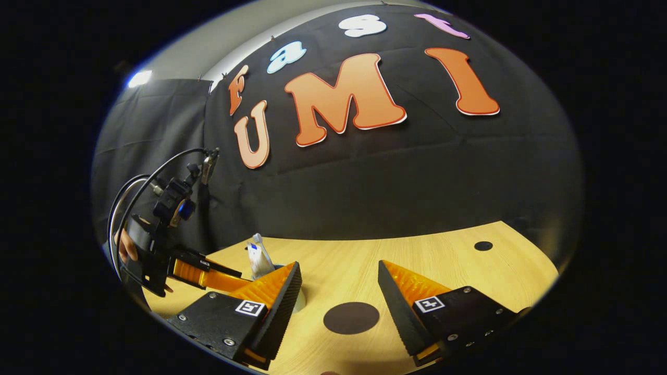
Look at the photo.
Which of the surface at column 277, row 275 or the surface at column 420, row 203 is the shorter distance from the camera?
surface at column 277, row 275
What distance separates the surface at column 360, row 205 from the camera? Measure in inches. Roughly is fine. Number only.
20
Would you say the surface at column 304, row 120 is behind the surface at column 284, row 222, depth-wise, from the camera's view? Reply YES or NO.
NO.
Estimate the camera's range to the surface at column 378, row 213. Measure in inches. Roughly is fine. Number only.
19
